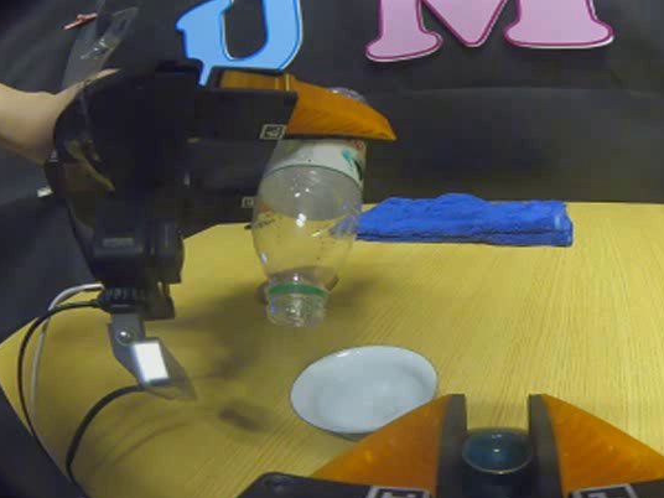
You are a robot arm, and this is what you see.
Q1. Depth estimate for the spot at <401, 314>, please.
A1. 38.2 centimeters

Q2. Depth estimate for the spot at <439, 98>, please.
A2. 59.8 centimeters

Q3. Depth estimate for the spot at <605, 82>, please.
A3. 45.6 centimeters

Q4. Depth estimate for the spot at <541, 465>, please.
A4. 7.7 centimeters

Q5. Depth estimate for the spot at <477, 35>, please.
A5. 51.3 centimeters

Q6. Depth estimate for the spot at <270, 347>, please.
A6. 37.2 centimeters

